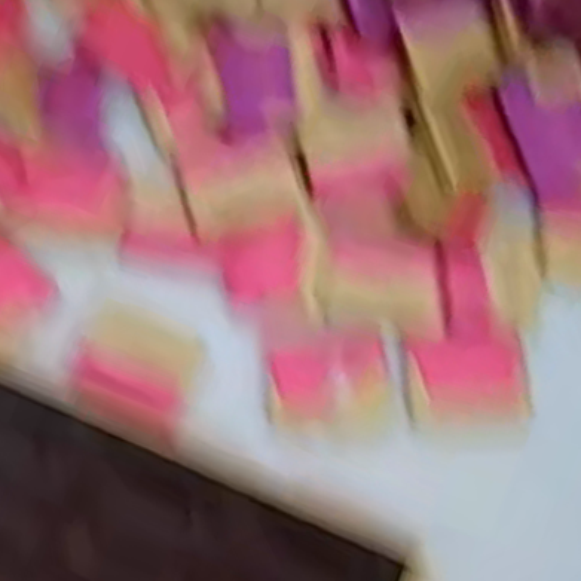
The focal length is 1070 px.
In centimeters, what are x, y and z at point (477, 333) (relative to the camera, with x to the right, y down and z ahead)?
(6.2, 1.5, 37.1)

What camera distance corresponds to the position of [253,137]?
380 mm

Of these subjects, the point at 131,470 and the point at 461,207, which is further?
the point at 461,207

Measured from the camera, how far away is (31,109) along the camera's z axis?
15.02 inches

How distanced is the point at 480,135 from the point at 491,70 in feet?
0.08

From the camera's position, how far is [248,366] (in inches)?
14.06

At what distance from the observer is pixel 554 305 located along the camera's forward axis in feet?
1.25

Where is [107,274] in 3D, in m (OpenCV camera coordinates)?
(-0.063, -0.006, 0.367)

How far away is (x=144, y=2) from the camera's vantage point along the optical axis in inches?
15.62

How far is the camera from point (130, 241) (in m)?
0.37

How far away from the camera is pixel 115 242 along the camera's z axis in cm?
37.1

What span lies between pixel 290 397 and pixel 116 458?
62 mm

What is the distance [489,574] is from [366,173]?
14.1 cm

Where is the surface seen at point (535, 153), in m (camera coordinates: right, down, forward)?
(0.083, -0.046, 0.391)

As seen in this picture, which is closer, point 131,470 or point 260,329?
point 131,470

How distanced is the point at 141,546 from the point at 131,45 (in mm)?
182

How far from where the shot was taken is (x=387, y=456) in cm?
35.6

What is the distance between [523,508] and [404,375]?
0.06 m

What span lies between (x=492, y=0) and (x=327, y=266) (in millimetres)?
108

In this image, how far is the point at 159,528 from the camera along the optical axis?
1.052 ft

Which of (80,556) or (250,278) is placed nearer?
(80,556)
